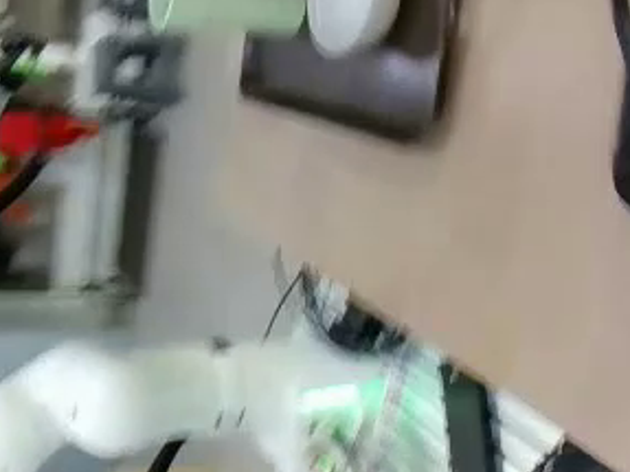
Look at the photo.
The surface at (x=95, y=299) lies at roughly 4456 millimetres from the camera.
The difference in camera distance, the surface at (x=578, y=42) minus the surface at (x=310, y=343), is -484 millimetres.
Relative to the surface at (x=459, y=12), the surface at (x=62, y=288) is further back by 3783 millimetres.
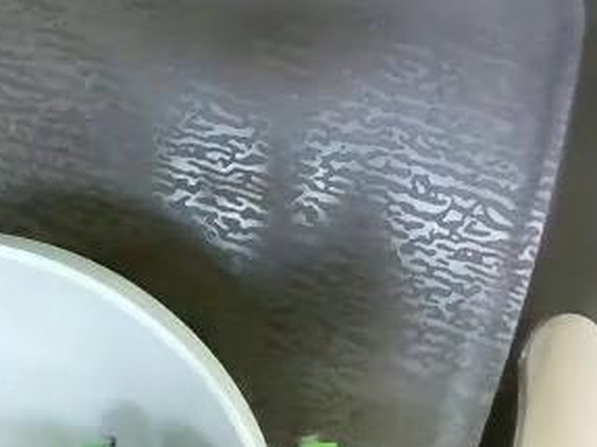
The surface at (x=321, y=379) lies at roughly 172 millimetres from the camera.
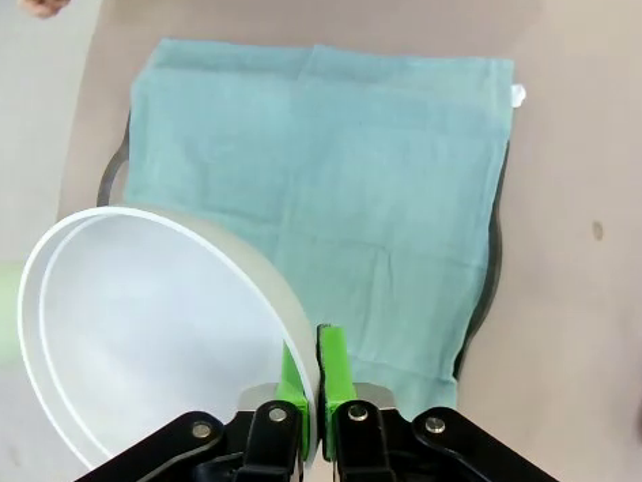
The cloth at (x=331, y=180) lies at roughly 461 millimetres from the camera.
